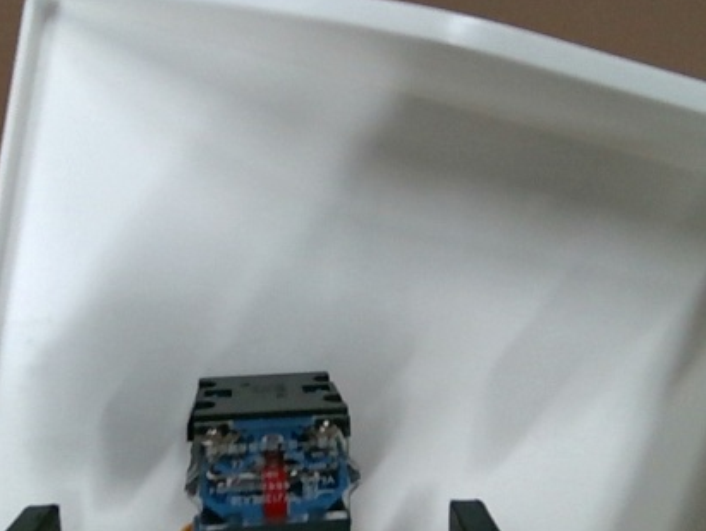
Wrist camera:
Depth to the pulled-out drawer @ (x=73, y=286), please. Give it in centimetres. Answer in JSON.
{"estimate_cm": 16.9}
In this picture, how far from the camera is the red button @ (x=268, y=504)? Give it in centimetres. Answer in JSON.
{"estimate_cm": 14.7}
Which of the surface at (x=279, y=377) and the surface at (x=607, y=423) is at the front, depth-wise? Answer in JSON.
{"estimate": "surface at (x=279, y=377)"}
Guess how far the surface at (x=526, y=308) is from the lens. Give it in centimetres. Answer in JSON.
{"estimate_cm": 20.0}
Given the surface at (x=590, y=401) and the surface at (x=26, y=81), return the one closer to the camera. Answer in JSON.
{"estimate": "surface at (x=26, y=81)"}
